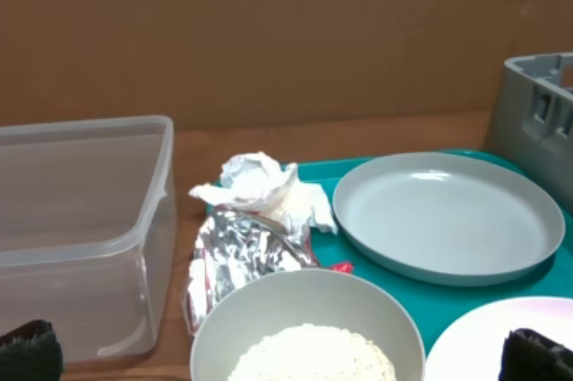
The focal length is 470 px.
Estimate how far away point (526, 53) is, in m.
0.599
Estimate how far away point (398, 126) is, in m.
0.604
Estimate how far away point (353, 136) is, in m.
0.584
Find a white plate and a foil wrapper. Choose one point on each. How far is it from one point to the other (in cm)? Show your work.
White plate: pixel (447, 216), depth ≈ 41.4 cm
Foil wrapper: pixel (247, 249), depth ≈ 32.4 cm
Difference across the image ≈ 17.2 cm
Depth difference = 41.4 − 32.4 = 9.0 cm
Total distance = √(difference across the image² + depth difference²) = √(17.2² + 9.0²) = 19.4 cm
